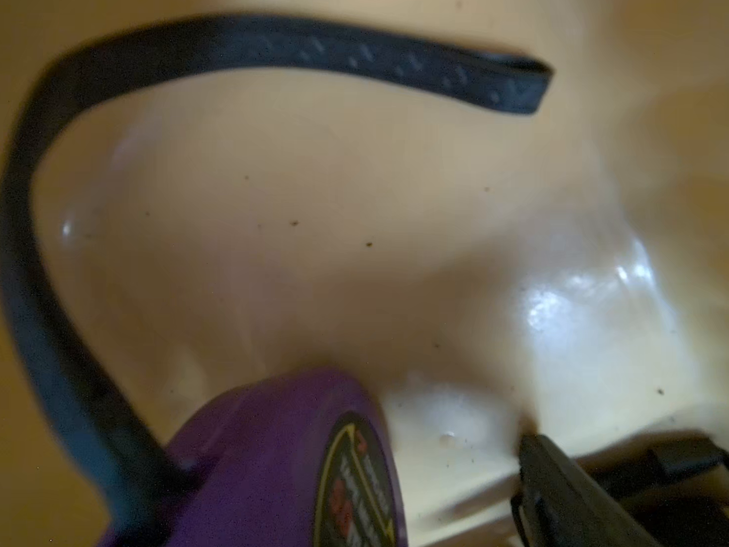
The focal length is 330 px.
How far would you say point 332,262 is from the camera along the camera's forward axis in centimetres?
8.1

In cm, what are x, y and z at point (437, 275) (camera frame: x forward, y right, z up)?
(7.9, 1.8, -0.1)

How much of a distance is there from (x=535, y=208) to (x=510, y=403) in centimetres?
5.2

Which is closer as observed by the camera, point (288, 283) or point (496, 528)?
point (288, 283)

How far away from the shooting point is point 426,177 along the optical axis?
68 mm

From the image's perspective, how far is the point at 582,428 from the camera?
0.09 meters

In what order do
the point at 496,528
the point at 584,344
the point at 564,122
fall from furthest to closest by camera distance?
the point at 496,528
the point at 584,344
the point at 564,122

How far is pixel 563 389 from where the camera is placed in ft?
0.29

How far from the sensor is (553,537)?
0.08 m

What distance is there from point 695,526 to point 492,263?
0.307 ft

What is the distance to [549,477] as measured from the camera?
77 millimetres

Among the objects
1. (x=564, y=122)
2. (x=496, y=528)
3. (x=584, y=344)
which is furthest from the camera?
(x=496, y=528)

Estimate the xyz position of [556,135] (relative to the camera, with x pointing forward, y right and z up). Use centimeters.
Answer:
(6.2, 3.7, 2.5)

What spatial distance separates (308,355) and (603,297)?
0.247ft

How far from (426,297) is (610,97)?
0.169 feet

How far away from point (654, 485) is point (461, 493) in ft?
0.18

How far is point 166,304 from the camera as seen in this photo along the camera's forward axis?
3.49 inches

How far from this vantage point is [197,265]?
0.274 ft

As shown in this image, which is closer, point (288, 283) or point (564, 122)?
point (564, 122)

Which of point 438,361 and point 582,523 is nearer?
point 582,523

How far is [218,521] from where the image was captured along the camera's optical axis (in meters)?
0.05

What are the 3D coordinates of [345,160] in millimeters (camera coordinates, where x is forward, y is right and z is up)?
(68, -4, 22)

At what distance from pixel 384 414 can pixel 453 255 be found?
0.161ft
